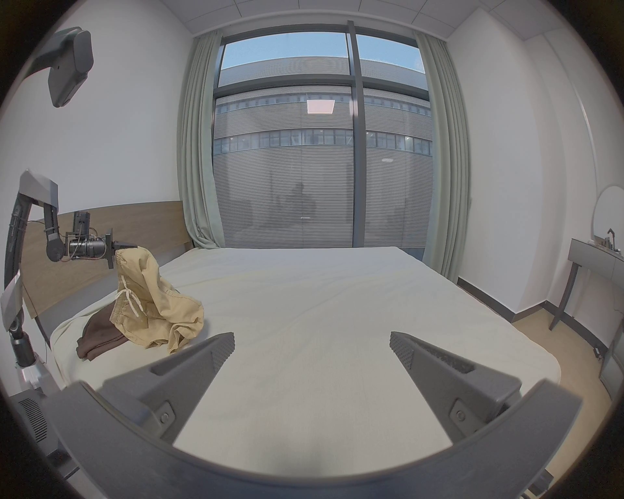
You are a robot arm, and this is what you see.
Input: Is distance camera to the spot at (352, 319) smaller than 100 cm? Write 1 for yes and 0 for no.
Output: 1
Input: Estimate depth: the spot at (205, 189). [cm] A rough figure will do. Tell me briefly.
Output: About 129 cm.
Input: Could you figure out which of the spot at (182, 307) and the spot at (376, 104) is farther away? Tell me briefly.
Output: It's the spot at (376, 104).
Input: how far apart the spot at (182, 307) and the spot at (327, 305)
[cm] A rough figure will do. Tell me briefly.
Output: They're about 50 cm apart.
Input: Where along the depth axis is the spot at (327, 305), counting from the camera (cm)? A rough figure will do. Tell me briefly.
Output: The spot at (327, 305) sits about 63 cm away.
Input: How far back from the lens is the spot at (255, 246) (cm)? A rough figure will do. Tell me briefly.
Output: The depth is 164 cm.
